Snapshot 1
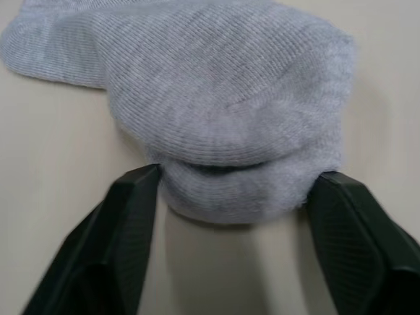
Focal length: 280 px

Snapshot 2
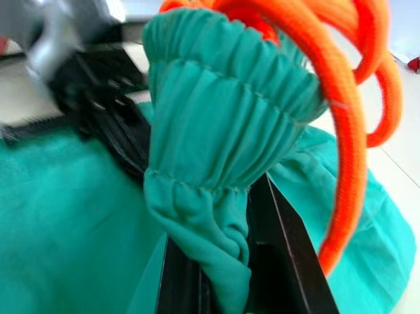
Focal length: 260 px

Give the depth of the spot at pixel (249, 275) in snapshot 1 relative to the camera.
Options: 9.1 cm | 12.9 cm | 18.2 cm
9.1 cm
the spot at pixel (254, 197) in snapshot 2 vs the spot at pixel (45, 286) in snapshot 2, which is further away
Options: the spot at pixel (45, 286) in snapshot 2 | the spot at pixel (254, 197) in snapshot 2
the spot at pixel (45, 286) in snapshot 2
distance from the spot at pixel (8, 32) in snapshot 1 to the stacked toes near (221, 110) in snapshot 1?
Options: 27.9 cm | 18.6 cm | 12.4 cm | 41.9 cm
12.4 cm
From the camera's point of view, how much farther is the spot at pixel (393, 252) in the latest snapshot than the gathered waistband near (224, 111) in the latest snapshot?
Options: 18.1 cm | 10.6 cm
10.6 cm
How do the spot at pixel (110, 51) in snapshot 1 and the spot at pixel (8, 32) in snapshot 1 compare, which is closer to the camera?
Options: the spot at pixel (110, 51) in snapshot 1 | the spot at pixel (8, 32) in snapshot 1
the spot at pixel (110, 51) in snapshot 1
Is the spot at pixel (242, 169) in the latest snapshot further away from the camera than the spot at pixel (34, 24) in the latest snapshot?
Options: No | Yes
No
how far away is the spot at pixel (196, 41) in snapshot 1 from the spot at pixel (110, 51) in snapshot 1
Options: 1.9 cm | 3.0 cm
3.0 cm
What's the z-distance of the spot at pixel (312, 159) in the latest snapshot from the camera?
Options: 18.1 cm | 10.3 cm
18.1 cm
